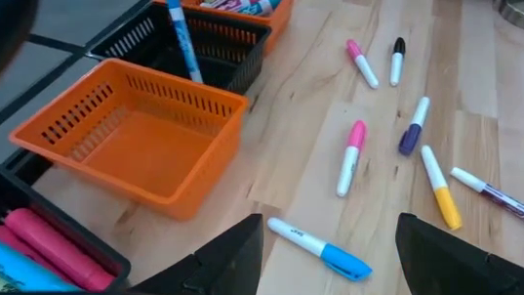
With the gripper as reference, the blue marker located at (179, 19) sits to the left.
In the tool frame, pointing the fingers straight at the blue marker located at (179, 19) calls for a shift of 12.0 cm left and 9.0 cm up.
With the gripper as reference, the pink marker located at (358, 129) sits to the right.
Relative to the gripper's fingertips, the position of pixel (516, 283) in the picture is lower.
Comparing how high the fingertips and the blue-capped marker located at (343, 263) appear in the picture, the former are higher.
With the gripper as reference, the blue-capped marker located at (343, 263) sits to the right.
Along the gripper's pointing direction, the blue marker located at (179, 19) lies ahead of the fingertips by 20.8 cm.
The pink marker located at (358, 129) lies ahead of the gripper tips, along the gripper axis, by 21.0 cm.
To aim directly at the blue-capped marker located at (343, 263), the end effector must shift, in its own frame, down.
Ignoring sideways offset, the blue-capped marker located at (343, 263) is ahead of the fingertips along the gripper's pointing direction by 10.0 cm.
